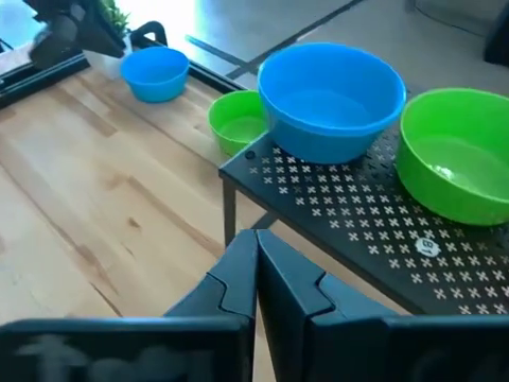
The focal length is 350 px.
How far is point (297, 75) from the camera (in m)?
0.328
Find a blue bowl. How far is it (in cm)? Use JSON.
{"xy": [331, 89], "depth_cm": 33.6}
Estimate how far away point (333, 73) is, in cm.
32.7
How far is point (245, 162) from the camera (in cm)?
30.0
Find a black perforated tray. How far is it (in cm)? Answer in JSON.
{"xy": [451, 268], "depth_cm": 23.3}
